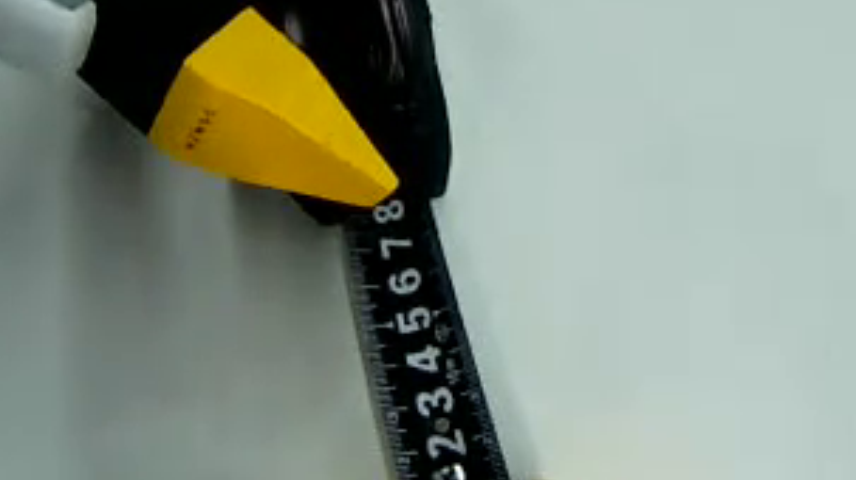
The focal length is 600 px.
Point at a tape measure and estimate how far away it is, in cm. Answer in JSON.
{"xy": [428, 399], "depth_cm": 12.2}
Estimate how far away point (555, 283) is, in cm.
14.9
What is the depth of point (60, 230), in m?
0.169
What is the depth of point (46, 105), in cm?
19.8
